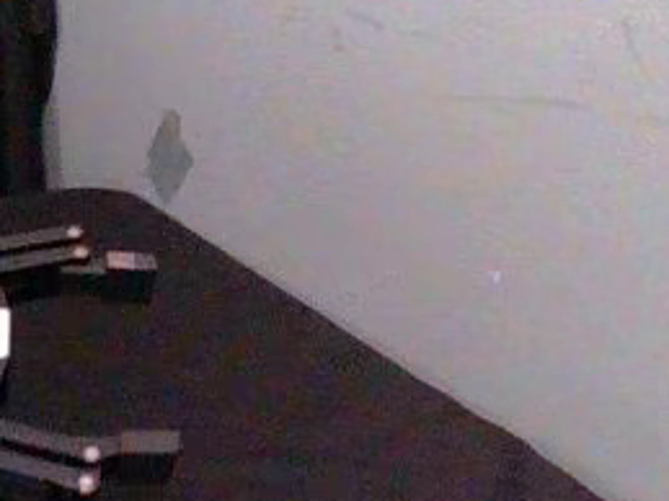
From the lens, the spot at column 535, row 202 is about 50 cm away.
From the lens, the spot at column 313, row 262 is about 65 cm away.
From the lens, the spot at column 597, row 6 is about 46 cm away.
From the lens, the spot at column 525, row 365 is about 53 cm away.
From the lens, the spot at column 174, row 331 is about 61 cm away.
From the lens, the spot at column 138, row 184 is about 83 cm away.
